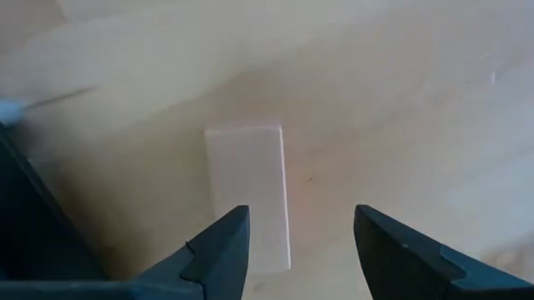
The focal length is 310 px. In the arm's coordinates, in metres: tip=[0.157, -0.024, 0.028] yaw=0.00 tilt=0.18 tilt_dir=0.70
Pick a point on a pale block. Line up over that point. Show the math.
Pale block: at (246, 198)
Spot straight below the gripper: (279, 188)
Error right in the image ~ -0.016 m
Error up in the image ~ -0.005 m
Image right, in the arm's axes = (cos(yaw), sin(yaw)) = (cos(0.00), sin(0.00)) = (1.000, 0.000)
Image up, in the arm's axes = (-sin(yaw), cos(yaw)) = (0.000, 1.000)
Move = error right * image right + error up * image up = -0.016 * (1.000, 0.000) + (-0.005) * (0.000, 1.000) = (-0.016, -0.005) m
Target = tip + move = (0.157, -0.024) + (-0.016, -0.005) = (0.141, -0.029) m
Distance to move = sqrt((-0.016)**2 + (-0.005)**2) = 0.017 m
Already lined up (within 0.02 m)? 0.017 < 0.02, so yes
